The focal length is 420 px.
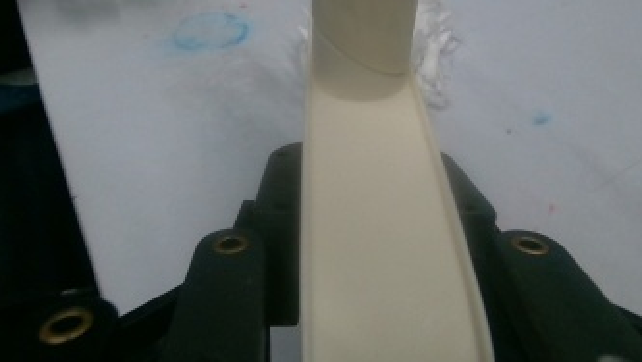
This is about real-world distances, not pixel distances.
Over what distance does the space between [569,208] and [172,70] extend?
224 millimetres

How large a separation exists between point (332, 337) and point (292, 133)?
0.521ft

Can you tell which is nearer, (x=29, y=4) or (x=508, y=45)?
(x=508, y=45)

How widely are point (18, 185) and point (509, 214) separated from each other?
265 millimetres

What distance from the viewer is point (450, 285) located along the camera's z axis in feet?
0.228

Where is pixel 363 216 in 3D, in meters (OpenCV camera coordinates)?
(0.008, 0.007, 0.079)

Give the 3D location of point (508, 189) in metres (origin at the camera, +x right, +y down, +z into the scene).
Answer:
(0.088, 0.004, 0.196)

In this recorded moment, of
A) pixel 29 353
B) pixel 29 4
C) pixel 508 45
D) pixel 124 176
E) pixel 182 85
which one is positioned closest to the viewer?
pixel 29 353

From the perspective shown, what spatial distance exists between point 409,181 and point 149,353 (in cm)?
5.5

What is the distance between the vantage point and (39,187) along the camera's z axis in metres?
0.241

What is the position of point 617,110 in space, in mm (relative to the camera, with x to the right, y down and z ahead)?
(166, -39, 230)

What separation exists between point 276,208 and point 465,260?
0.122 feet

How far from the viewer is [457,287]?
6.9cm

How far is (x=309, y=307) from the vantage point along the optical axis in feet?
0.223

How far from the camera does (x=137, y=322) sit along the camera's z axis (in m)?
0.067

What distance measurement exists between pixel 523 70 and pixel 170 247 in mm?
222

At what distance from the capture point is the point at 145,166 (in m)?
0.202

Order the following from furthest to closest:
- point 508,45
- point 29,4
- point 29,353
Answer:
point 29,4 → point 508,45 → point 29,353

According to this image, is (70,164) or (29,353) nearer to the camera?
(29,353)

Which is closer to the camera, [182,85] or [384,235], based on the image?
[384,235]

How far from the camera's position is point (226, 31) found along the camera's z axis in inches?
10.73

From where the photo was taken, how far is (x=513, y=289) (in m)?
0.064

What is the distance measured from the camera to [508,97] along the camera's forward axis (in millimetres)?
235
